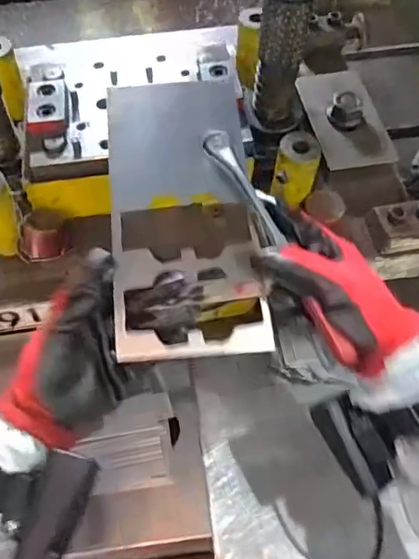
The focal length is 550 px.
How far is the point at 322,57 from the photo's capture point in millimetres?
723

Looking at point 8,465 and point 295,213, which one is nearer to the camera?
point 8,465

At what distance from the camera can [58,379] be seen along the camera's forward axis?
37.9 cm

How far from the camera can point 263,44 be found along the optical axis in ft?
1.695

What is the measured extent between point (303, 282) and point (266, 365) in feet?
0.847

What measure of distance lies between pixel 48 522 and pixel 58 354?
103 mm

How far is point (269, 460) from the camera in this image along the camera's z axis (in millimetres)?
627

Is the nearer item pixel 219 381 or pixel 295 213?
pixel 295 213

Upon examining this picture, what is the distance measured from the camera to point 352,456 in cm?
40.2

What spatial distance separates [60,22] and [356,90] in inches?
36.40

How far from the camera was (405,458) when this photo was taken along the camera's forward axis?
1.279ft

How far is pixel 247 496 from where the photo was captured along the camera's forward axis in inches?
22.96

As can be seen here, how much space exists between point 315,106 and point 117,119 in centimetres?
26.4

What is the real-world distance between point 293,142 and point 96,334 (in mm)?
259

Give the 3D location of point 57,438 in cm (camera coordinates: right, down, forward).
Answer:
(-10.8, 11.1, 38.5)

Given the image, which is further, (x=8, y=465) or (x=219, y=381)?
(x=219, y=381)

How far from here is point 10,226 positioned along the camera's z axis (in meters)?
0.513

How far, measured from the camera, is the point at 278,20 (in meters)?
0.485

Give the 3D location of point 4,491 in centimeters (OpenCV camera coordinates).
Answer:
(-13.1, 13.4, 34.8)

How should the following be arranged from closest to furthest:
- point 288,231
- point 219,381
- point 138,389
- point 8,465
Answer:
1. point 8,465
2. point 288,231
3. point 138,389
4. point 219,381

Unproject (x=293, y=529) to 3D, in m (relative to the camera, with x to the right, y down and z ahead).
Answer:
(0.081, 0.247, 0.572)

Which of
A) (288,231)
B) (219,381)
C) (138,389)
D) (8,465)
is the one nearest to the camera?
(8,465)

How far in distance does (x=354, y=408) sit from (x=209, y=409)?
0.259 meters
